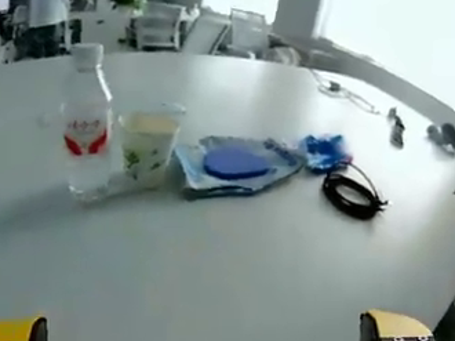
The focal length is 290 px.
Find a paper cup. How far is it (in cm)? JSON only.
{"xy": [149, 134], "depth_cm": 32.0}
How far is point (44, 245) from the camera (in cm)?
27.1
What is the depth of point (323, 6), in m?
2.132
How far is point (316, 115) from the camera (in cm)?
74.7
